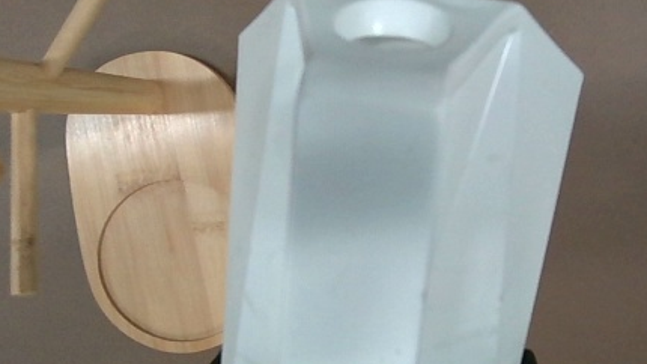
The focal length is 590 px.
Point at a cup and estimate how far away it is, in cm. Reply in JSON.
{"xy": [393, 260], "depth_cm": 11.4}
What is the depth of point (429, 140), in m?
0.108
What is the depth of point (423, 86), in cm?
10.7
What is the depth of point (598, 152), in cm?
42.7
